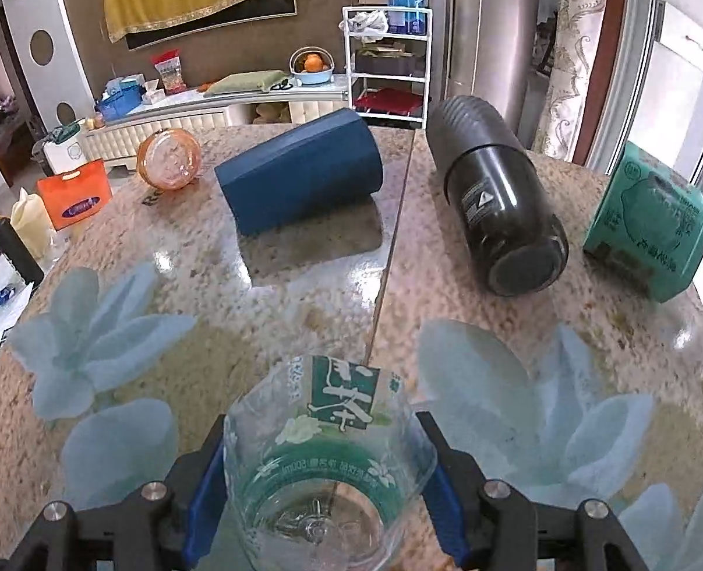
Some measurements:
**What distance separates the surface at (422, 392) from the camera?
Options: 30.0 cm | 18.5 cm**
18.5 cm

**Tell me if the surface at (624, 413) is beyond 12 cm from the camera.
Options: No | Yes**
Yes

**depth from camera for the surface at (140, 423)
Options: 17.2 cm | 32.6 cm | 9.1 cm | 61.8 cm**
17.2 cm

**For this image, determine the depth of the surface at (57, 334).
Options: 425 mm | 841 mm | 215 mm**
215 mm

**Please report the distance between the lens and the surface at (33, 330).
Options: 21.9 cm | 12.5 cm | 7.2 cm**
21.9 cm

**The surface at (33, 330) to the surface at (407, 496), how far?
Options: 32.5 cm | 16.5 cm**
32.5 cm

